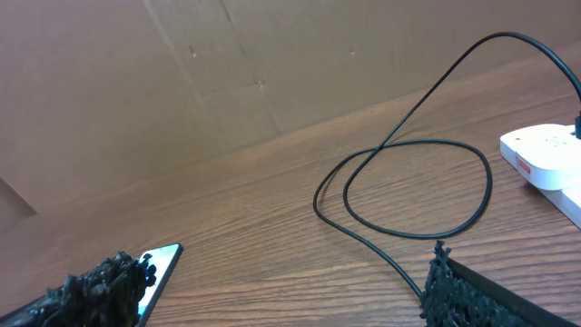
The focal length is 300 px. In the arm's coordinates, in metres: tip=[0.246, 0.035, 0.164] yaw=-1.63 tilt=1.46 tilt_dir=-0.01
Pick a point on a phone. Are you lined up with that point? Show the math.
Phone: pixel (164, 258)
Going straight down, the gripper lands: below the picture
Error right in the picture: about -0.265 m
Error up in the picture: about 0.226 m
Picture right, in the arm's axes = (cos(yaw), sin(yaw)) = (cos(-1.63), sin(-1.63)) = (-0.059, -0.998)
Picture up, in the arm's axes = (-sin(yaw), cos(yaw)) = (0.998, -0.059)
Move = error right * picture right + error up * picture up = -0.265 * (-0.059, -0.998) + 0.226 * (0.998, -0.059) = (0.241, 0.251) m
Goal = tip + move = (0.246, 0.035) + (0.241, 0.251) = (0.487, 0.286) m
Distance to move = sqrt(0.241^2 + 0.251^2) = 0.348 m
Lined up (within 0.02 m)? 0.348 >= 0.02, so no
